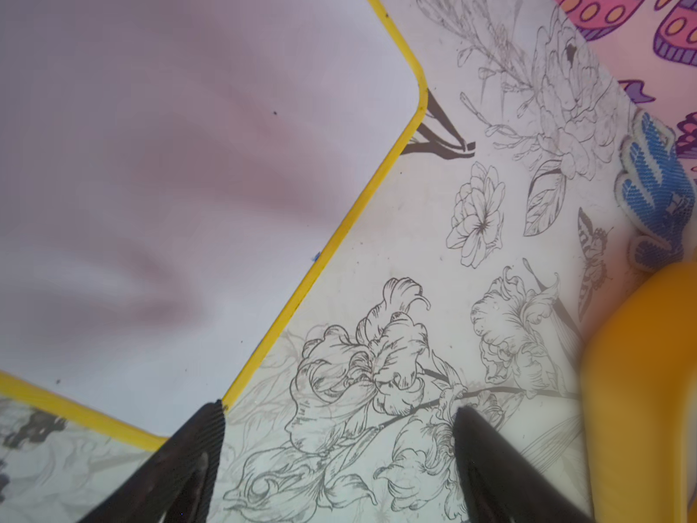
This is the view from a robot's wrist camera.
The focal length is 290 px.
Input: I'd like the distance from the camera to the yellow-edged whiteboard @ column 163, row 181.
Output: 11.2 cm
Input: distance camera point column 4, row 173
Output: 9.1 cm
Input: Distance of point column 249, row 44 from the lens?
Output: 12.2 cm
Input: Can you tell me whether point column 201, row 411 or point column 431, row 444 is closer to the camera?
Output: point column 201, row 411
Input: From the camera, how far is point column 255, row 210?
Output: 13.0 cm
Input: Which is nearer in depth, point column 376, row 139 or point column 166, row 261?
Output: point column 166, row 261
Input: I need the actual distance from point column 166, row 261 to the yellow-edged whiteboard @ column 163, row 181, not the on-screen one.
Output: 3.0 cm
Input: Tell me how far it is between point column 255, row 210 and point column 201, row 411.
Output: 7.7 cm
